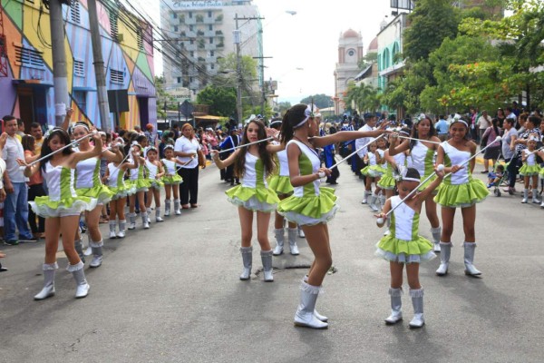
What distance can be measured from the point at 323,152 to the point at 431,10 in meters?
27.5

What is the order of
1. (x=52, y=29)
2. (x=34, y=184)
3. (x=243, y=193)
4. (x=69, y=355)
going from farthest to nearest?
(x=52, y=29)
(x=34, y=184)
(x=243, y=193)
(x=69, y=355)

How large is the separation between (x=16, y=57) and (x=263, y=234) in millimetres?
13767

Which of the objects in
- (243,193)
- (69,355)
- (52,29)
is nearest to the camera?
(69,355)

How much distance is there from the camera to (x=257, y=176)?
26.2ft

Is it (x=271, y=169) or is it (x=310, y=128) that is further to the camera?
(x=271, y=169)

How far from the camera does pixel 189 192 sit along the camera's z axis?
1551cm

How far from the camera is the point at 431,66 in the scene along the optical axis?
4047 cm

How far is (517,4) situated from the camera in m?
22.4

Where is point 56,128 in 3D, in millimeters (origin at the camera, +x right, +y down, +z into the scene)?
(-2606, -642, 7516)

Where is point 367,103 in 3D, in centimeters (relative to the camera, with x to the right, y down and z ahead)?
(1208, -990, 7844)

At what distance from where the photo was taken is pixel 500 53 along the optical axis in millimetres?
23516

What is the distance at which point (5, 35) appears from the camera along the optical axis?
17.7 meters

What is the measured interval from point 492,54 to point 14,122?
824 inches

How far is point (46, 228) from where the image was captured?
23.3 ft

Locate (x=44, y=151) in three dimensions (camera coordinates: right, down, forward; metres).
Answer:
(-2.74, -0.37, 7.50)

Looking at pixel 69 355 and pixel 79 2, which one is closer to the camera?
pixel 69 355

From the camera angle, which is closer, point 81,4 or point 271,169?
point 271,169

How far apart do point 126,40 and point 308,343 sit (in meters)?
28.1

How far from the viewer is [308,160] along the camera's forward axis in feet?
19.4

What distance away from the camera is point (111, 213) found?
11.4 m

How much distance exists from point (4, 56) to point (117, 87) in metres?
11.7

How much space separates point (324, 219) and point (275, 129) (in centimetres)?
441
